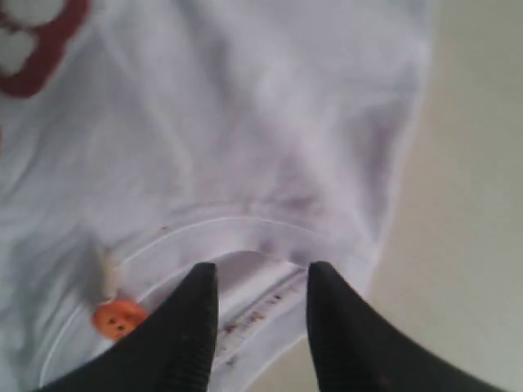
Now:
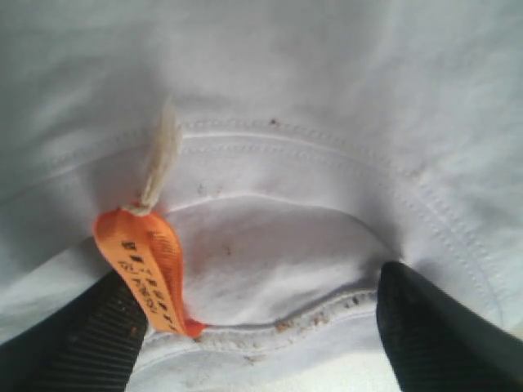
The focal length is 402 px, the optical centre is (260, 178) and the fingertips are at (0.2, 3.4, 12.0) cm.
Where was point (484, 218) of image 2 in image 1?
[299, 208]
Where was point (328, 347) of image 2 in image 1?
[280, 336]
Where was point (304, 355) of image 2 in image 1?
[266, 347]
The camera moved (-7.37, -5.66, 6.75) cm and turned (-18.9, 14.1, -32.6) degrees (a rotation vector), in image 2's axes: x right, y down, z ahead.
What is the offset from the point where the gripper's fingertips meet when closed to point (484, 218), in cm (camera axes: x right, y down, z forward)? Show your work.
In image 1: (299, 208)
Lens distortion: small
Without the rotation = (299, 208) rotated by (18.9, -14.1, 32.6) degrees = (219, 68)
Parallax in x = 219 - 484 = -265 px
Pixels from centre = 219 - 260 = -41 px
Depth = (focal length * move right - pixels from centre * move ahead) / parallax = (402 * (-7.37) - (-41) * 6.75) / (-265) = (-2962.74 - (-276.75)) / (-265) = -2685.99 / (-265) = 10.1 cm
Right of the camera = (x - centre x) * depth / focal length = (484 - 260) * 10.1 / 402 = 5.6 cm
Down from the camera = (y - centre y) * depth / focal length = (218 - 178) * 10.1 / 402 = 1.0 cm
Offset = (right, down, depth) - fingertips = (5.6, 1.0, 10.1) - (0.2, 3.4, 12.0) = (5.4, -2.4, -1.9) cm
Would the fingertips close on that exact spot? no
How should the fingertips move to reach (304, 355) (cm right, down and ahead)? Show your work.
In image 1: (266, 347)
Lens distortion: small
Without the rotation = (266, 347) rotated by (18.9, -14.1, 32.6) degrees = (118, 166)
Parallax in y = 166 - 355 = -189 px
Pixels from centre = 166 - 178 = -12 px
Depth = (focal length * move down - pixels from centre * move ahead) / parallax = (402 * (-5.66) - (-12) * 6.75) / (-189) = (-2275.32 - (-81)) / (-189) = -2194.32 / (-189) = 11.6 cm
Right of the camera = (x - centre x) * depth / focal length = (304 - 260) * 11.6 / 402 = 1.3 cm
Down from the camera = (y - centre y) * depth / focal length = (355 - 178) * 11.6 / 402 = 5.1 cm
Offset = (right, down, depth) - fingertips = (1.3, 5.1, 11.6) - (0.2, 3.4, 12.0) = (1.1, 1.7, -0.4) cm
Would the fingertips close on that exact spot? maybe
